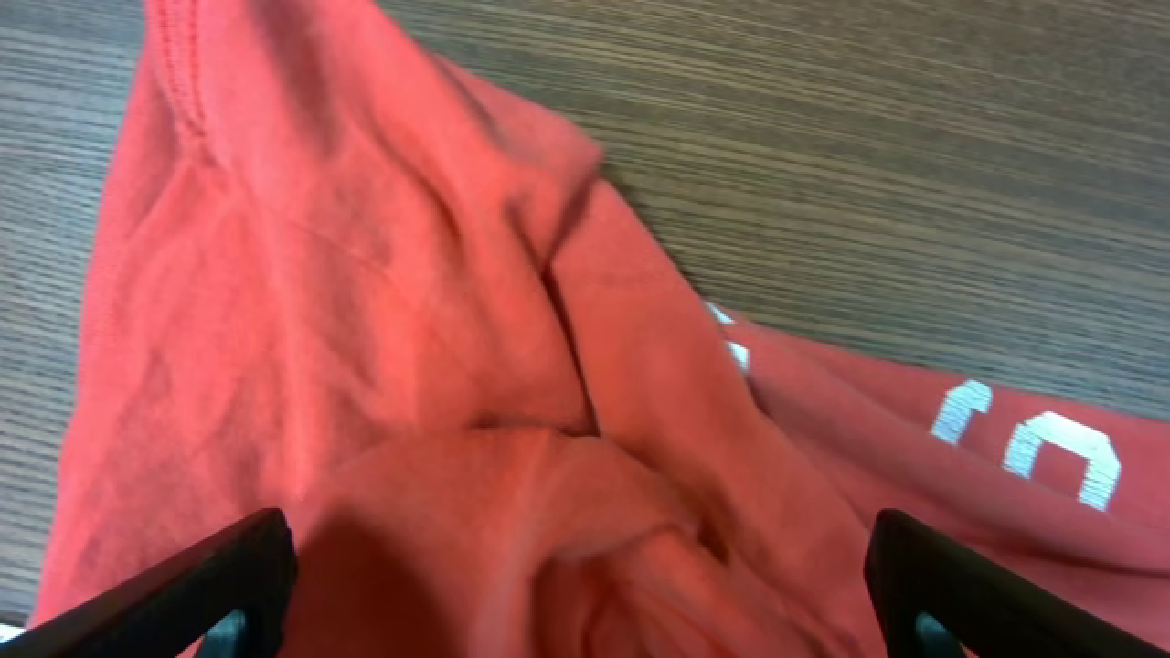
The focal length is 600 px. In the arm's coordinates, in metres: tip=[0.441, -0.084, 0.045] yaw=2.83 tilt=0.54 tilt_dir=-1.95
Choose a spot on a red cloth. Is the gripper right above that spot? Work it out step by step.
Red cloth: at (408, 350)
Going straight down, the gripper lands at: (574, 495)
Error right in the image: about -0.039 m
Error up in the image: about 0.033 m
Image right, in the arm's axes = (cos(yaw), sin(yaw)) = (cos(2.83), sin(2.83)) = (-0.952, 0.307)
Image up, in the arm's axes = (-sin(yaw), cos(yaw)) = (-0.307, -0.952)
Move = error right * image right + error up * image up = -0.039 * (-0.952, 0.307) + 0.033 * (-0.307, -0.952) = (0.027, -0.043) m
Target = tip + move = (0.441, -0.084) + (0.027, -0.043) = (0.468, -0.127) m
Distance to move = sqrt(0.027^2 + (-0.043)^2) = 0.051 m
Lined up (within 0.02 m)? 0.051 >= 0.02, so no
